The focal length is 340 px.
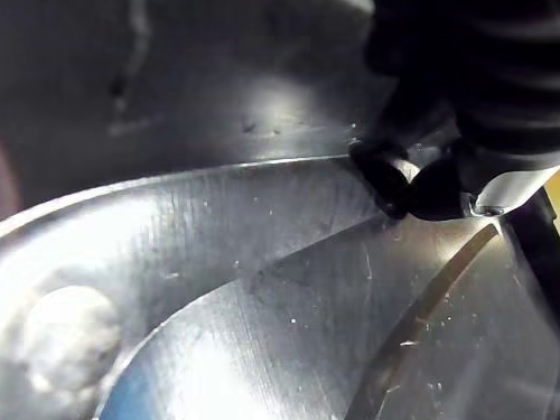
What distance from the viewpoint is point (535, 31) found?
4.60 inches

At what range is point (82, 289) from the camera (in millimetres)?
123

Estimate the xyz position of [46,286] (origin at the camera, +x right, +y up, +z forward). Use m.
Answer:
(-0.076, -0.025, 0.119)

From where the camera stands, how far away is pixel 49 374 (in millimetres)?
128

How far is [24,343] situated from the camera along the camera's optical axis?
10.9 cm

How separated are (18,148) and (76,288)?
6.3 centimetres

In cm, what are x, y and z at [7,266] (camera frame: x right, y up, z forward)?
(-8.5, -1.8, 11.6)

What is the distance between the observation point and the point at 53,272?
0.122m

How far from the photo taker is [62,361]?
12.2cm

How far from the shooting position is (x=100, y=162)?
13.4 centimetres

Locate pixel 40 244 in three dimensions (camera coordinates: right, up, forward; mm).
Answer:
(-79, -12, 124)

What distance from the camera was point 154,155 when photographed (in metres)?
0.141

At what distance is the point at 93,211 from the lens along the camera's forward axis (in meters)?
0.134
